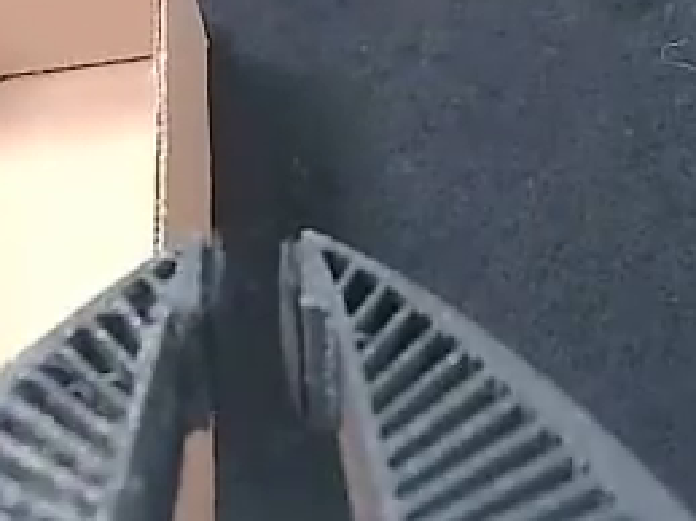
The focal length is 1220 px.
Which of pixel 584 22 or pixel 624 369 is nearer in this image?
pixel 624 369

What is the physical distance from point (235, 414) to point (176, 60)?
2.77 inches

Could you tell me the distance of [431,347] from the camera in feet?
0.386

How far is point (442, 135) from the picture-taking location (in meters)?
0.269

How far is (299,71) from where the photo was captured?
283mm

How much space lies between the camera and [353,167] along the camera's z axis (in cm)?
26.7

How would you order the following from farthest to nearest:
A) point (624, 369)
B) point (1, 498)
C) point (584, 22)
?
point (584, 22) → point (624, 369) → point (1, 498)

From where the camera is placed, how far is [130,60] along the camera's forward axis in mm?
288

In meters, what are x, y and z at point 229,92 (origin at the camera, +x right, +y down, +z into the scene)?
(-0.028, -0.039, 0.282)

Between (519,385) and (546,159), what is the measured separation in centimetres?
15.7

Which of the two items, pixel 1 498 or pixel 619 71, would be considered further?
pixel 619 71

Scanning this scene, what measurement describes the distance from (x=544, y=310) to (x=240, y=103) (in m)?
0.086

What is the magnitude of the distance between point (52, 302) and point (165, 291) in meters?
0.135

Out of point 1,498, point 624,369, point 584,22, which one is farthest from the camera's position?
point 584,22

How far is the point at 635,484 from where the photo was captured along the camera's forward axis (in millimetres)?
100

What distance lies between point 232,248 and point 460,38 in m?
0.074

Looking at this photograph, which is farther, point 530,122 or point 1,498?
point 530,122

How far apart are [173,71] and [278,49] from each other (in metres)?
0.057

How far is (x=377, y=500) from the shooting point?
10.1 cm

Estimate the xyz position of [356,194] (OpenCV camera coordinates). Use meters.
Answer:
(0.002, -0.014, 0.264)

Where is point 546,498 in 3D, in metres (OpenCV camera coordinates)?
(0.016, 0.019, 0.100)

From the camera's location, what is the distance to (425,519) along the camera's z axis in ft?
0.324

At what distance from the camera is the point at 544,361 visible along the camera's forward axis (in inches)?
9.43
